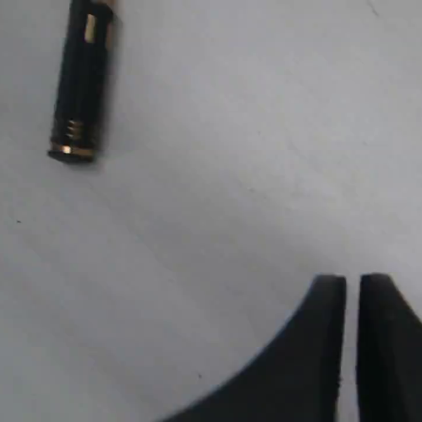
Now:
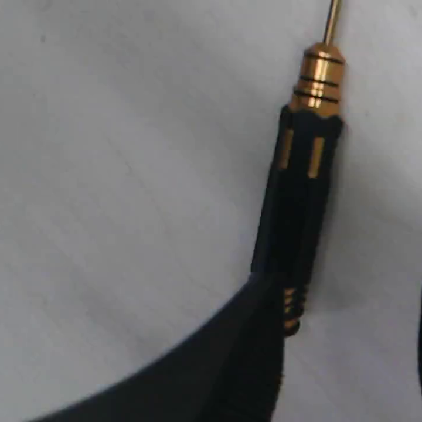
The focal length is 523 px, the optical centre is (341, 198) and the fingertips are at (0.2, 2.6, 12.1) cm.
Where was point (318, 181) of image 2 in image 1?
[94, 45]
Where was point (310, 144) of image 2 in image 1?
[86, 17]
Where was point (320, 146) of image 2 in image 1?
[93, 21]
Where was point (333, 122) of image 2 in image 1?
[103, 8]
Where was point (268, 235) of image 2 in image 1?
[68, 80]
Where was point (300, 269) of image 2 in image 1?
[88, 107]
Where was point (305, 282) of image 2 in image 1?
[92, 122]
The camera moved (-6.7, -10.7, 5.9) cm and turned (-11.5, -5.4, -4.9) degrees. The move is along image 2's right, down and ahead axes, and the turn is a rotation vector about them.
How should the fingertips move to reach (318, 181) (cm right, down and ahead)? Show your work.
Same point in image 1: (94, 45)
Lens distortion: small
With the camera's turn undone = (94, 45) rotated by (11.5, 5.4, 4.9) degrees = (153, -89)
Shift in y = -89 − 181 = -270 px
Pixels from centre = -89 − 198 = -287 px
Depth = (focal length × move down − pixels from centre × move ahead) / shift = (523 × (-10.7) − (-287) × 5.9) / (-270) = (-5596.1 − (-1693.3)) / (-270) = -3902.8 / (-270) = 14.5 cm
Right of the camera = (x − centre x) × depth / focal length = (318 − 341) × 14.5 / 523 = -0.6 cm
Down from the camera = (y − centre y) × depth / focal length = (181 − 198) × 14.5 / 523 = -0.5 cm
Offset = (right, down, depth) − fingertips = (-0.6, -0.5, 14.5) − (0.2, 2.6, 12.1) = (-0.8, -3.1, 2.4) cm
Between the fingers? no
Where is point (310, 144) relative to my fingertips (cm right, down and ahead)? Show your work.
Same point in image 1: (86, 17)
Lens distortion: small
With the camera's turn undone = (86, 17) rotated by (11.5, 5.4, 4.9) degrees = (145, -122)
Shift in y = -122 − 144 = -266 px
Pixels from centre = -122 − 198 = -320 px
Depth = (focal length × move down − pixels from centre × move ahead) / shift = (523 × (-10.7) − (-320) × 5.9) / (-266) = (-5596.1 − (-1888)) / (-266) = -3708.1 / (-266) = 13.9 cm
Right of the camera = (x − centre x) × depth / focal length = (310 − 341) × 13.9 / 523 = -0.8 cm
Down from the camera = (y − centre y) × depth / focal length = (144 − 198) × 13.9 / 523 = -1.4 cm
Offset = (right, down, depth) − fingertips = (-0.8, -1.4, 13.9) − (0.2, 2.6, 12.1) = (-1.0, -4.0, 1.8) cm
Between the fingers? no
